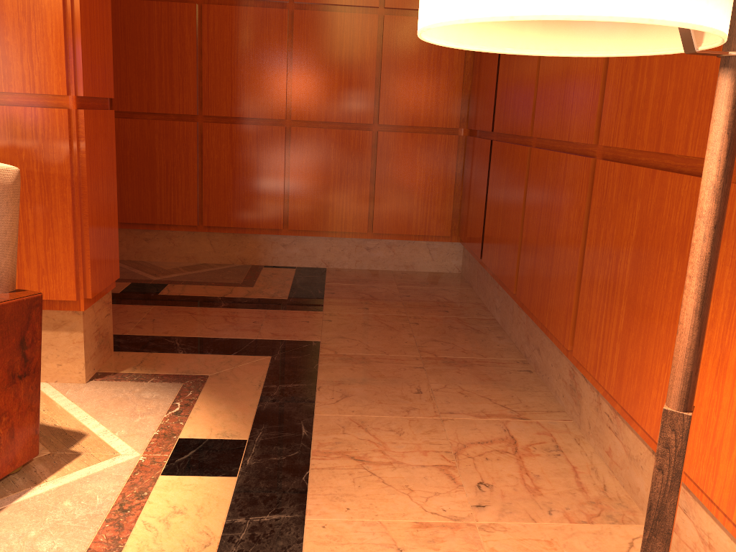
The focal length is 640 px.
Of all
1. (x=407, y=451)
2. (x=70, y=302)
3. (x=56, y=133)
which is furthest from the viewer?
(x=70, y=302)

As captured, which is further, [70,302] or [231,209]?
[231,209]

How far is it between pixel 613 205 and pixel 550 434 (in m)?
0.91

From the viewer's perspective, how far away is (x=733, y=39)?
0.67 metres

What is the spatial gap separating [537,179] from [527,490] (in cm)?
146

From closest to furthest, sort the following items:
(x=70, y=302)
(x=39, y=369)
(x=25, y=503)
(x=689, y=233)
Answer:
(x=689, y=233)
(x=25, y=503)
(x=39, y=369)
(x=70, y=302)

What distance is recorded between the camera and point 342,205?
186 inches

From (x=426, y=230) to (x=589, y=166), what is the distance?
2.46m

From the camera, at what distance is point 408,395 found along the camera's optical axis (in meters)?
2.71

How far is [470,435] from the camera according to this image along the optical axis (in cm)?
239

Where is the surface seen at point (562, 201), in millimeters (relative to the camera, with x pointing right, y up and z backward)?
(803, 202, -2631)

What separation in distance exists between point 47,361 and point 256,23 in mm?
2766

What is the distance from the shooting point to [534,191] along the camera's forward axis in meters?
3.01

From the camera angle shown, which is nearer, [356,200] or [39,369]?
[39,369]

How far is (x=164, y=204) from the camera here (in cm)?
466

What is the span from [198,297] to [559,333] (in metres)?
2.26

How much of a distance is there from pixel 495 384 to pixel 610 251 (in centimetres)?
96

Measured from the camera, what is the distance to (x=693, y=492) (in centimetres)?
165

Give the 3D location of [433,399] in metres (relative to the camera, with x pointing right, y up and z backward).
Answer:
(0.28, -0.63, -2.68)

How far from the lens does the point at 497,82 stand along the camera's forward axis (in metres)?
3.96

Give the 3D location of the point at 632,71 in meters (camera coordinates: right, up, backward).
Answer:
(0.85, 0.57, -2.04)

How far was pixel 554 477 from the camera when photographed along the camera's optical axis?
214 cm

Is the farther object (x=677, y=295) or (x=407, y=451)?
(x=407, y=451)
